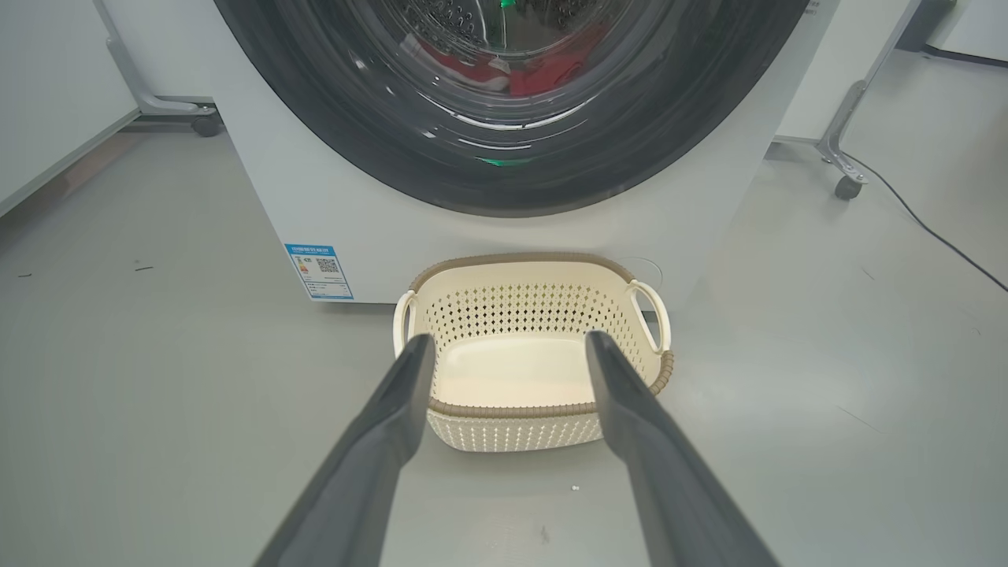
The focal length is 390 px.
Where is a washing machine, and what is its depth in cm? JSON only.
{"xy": [457, 128], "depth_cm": 36.3}
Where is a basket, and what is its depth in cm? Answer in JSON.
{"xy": [509, 308], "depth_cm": 51.8}
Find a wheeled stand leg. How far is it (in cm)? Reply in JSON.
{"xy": [848, 186], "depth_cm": 85.4}
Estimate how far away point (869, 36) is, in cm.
76.8
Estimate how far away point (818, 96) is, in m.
0.86
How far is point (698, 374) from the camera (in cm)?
52.2
